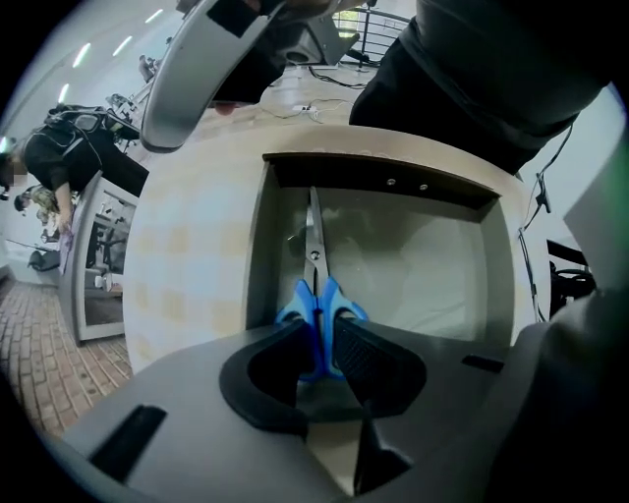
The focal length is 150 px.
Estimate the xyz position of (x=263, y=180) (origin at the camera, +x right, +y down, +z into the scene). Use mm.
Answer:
(-44, -57, 112)

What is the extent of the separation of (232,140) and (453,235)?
28.1cm

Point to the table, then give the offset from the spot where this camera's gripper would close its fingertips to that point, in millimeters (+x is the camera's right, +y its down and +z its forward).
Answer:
[188,266], offset (-138, -36, 12)

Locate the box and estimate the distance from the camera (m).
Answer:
(394,162), 0.098 m

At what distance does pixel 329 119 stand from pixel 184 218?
1747 mm

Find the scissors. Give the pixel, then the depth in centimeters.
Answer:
(314, 256), 12.4 centimeters

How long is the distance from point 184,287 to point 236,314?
67 mm

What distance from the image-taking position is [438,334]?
98mm

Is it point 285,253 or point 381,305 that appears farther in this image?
point 285,253

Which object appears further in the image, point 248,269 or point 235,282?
point 235,282

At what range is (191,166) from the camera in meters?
0.149

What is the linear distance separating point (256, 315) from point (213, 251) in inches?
2.97

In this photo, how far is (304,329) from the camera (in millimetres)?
92

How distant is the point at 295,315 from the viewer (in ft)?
0.346

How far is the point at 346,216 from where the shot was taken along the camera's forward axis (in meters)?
0.126

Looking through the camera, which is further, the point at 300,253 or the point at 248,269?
the point at 300,253

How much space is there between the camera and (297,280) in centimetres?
11.5

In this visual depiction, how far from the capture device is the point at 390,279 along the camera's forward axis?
111 mm

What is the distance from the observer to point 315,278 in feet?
0.377

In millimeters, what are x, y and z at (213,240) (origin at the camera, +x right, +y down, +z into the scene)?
(-99, -9, 126)
